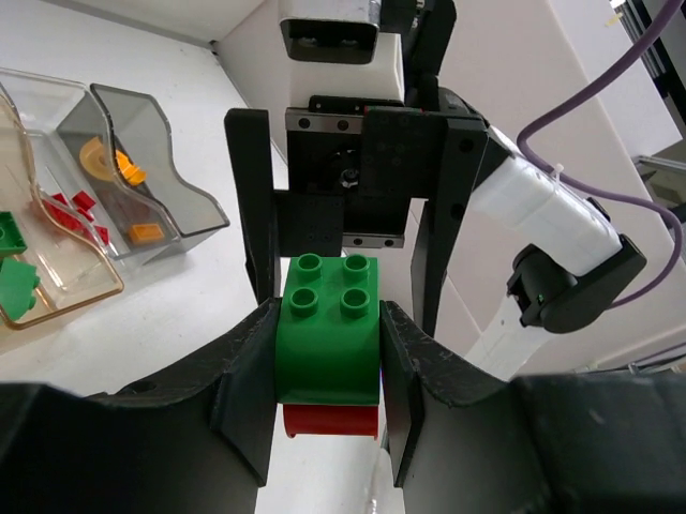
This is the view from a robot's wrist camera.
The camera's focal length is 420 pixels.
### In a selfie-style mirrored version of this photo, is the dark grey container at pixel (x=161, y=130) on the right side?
yes

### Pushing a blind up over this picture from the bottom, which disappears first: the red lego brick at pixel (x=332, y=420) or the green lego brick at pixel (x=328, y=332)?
the red lego brick

